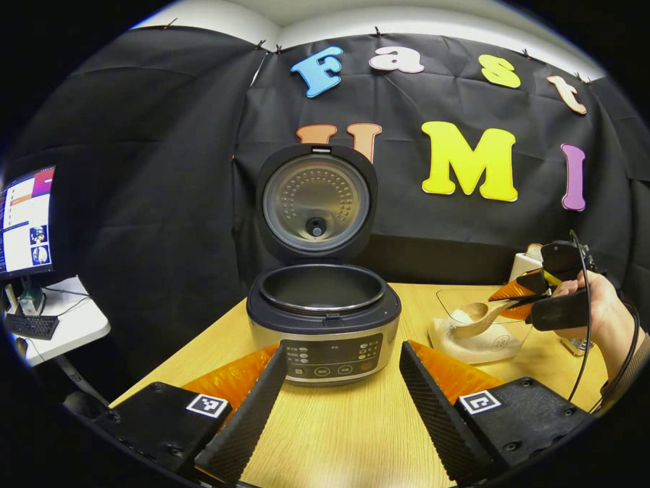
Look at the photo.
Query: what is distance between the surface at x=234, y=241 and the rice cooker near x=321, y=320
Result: The distance is about 76.5 cm.
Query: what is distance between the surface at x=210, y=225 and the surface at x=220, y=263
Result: The distance is about 17.7 cm.
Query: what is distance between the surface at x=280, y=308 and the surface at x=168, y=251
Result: The distance is about 69.4 cm.
